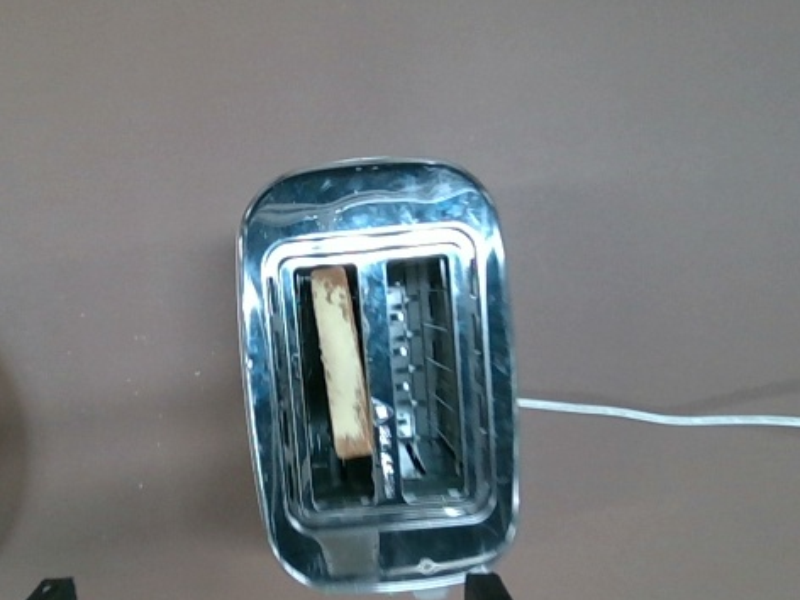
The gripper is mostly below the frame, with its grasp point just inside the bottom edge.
> Is the gripper lined up with the toast at x=343, y=383 to within 5cm? (Y/N)
Y
> Where is the toaster at x=377, y=397 relative to my fingertips, in my own frame?
4.8cm right, 0.7cm up and 21.3cm forward, gripper frame.
> camera to the toast at x=343, y=383 distance pls
I'd estimate 36.6cm.
